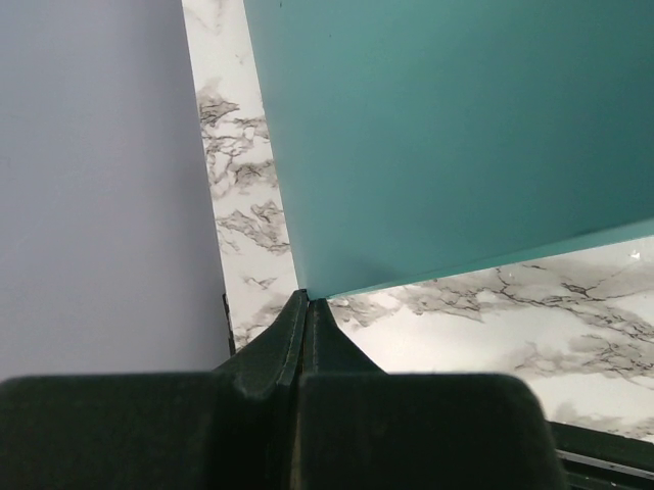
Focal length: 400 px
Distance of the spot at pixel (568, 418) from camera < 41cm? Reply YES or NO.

YES

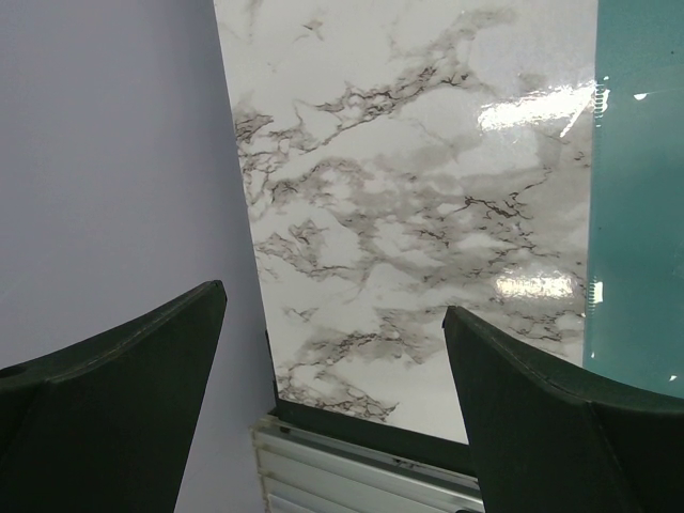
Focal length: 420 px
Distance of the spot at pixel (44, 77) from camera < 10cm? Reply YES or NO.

NO

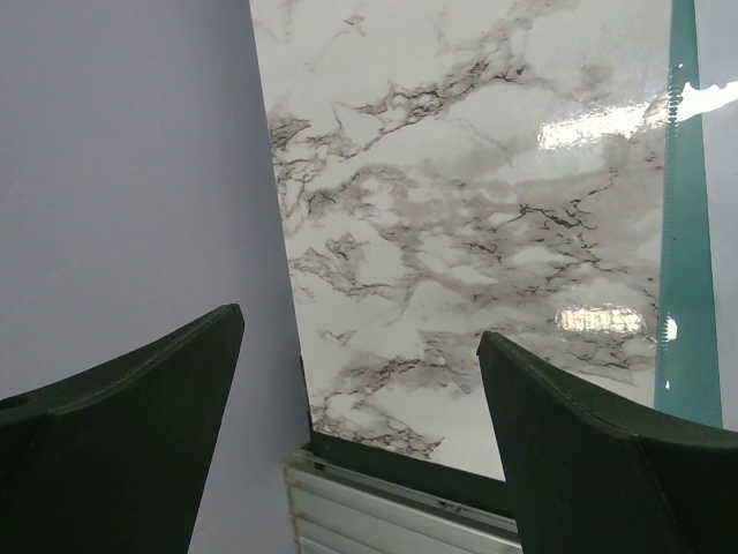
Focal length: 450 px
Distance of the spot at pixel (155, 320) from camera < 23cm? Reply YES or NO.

NO

